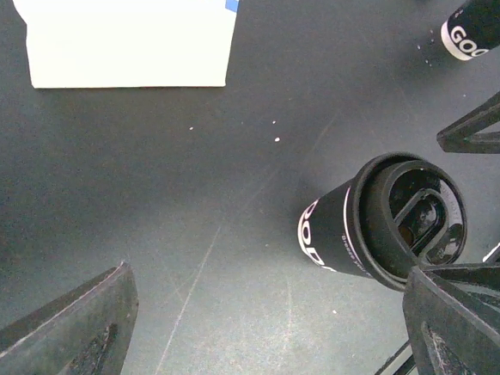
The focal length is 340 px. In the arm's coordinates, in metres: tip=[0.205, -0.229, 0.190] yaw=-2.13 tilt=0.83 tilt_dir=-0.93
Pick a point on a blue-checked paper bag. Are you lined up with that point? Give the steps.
Blue-checked paper bag: pixel (112, 24)
Where the gripper would land if lowered vertically: (182, 281)
Gap right in the image ≈ -0.069 m
Gap up in the image ≈ 0.160 m
Image right, in the arm's axes = (cos(yaw), sin(yaw)) = (cos(-2.13), sin(-2.13)) = (-0.531, -0.848)
Image up, in the arm's axes = (-sin(yaw), cos(yaw)) = (0.848, -0.531)
Move = gap right × image right + gap up × image up = -0.069 × (-0.531, -0.848) + 0.160 × (0.848, -0.531) = (0.172, -0.026) m
Goal = tip + move = (0.205, -0.229) + (0.172, -0.026) = (0.377, -0.255) m
Length of the move = √(0.172² + (-0.026)²) = 0.174 m
Lined up (within 0.02 m)? 0.174 ≥ 0.02, so no
